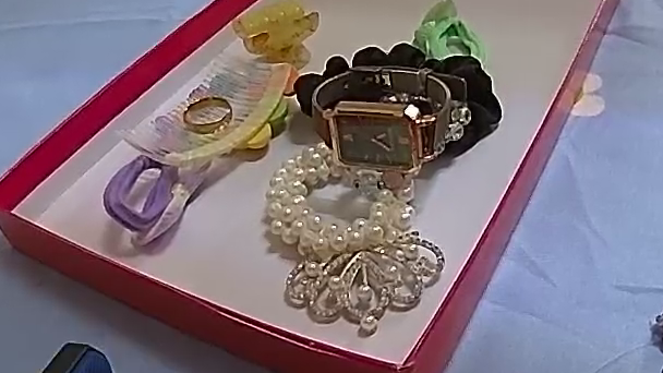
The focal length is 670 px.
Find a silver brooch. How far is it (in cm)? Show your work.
Location: (351, 287)
Edge pixels: (298, 307), (442, 269)
Size in the image = sqrt((442 - 298)^2 + (307 - 269)^2) = 149 px
Real size ≈ 5.0 cm
Depth = focal length * real size / size in the image = 670 * 5.0 / 149 = 22.5 cm
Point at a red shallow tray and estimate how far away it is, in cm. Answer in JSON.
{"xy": [302, 351], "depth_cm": 17.7}
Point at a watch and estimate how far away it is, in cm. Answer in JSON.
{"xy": [381, 120], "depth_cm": 23.1}
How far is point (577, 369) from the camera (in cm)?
18.5
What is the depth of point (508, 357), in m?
0.193
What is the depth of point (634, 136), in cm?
25.9
